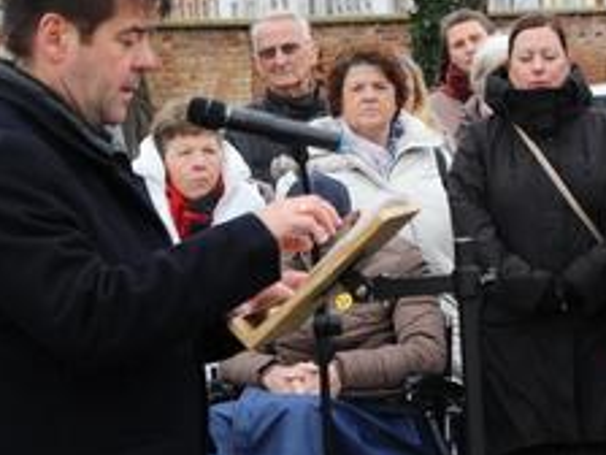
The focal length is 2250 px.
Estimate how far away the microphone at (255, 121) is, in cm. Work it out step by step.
Edges: (187, 108), (342, 143)
True span parallel to the image plane ≈ 33.0 cm
Span in the image = √((342 - 187)² + (143 - 108)²) = 159 px
Distance = focal length × true span / span in the image = 2250 × 33.0 / 159 = 467.0 cm
